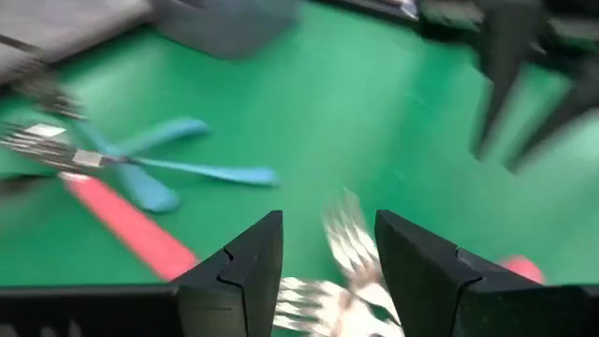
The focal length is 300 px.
Estimate the extra distance from the camera to the spot at x=316, y=124 compared with the spot at x=427, y=251. (in inches) Roughly is fine. Leave out the unit.
Answer:
8
Find the depth of the spot at x=212, y=63. (in inches) Roughly is fine. Leave out the unit.
Answer:
13
How far would I have to move to get from the spot at x=85, y=106 to the spot at x=427, y=251 in a straight line? (in inches) Roughly is fine. Leave out the unit.
Answer:
12
I want to know how far the spot at x=140, y=165 is from the camera. (in inches) Roughly is fine. Leave out the unit.
Answer:
9
Given the spot at x=545, y=159 and the spot at x=293, y=188, return the one farther from the camera.
Answer:
spot at x=545, y=159
